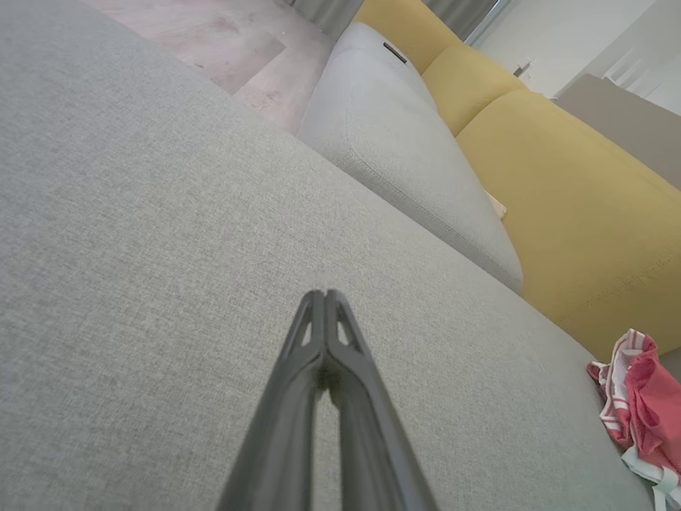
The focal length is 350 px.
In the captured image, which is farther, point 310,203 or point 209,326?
point 310,203

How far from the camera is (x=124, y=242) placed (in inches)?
6.69

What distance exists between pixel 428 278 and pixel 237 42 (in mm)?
1732

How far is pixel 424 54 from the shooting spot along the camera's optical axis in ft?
8.413

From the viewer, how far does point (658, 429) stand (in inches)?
14.95

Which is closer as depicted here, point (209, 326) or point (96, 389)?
point (96, 389)

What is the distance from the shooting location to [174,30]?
1.285m

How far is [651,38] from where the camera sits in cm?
154.1

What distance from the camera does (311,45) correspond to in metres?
2.578

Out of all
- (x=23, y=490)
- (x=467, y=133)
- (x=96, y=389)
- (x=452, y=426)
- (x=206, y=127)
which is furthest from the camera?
(x=467, y=133)

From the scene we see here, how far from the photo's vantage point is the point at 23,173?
0.159 m

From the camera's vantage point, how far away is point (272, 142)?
0.351m

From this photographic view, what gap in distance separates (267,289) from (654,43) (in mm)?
2184

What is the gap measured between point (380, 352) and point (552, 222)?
33.73 inches

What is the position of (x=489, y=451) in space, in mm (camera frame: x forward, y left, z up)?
(244, -106, -140)

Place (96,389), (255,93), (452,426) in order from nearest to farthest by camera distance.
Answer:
(96,389) < (452,426) < (255,93)

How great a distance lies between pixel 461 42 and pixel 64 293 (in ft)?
9.695

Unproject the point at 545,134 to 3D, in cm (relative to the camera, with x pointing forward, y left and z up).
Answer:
(114.3, -65.3, 38.7)

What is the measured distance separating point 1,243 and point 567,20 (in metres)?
2.671

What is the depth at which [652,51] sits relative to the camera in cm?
156.7

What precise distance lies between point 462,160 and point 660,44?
4.194 feet

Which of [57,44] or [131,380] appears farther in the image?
[57,44]

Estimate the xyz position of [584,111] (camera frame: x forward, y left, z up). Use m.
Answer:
(1.517, -1.038, 0.611)
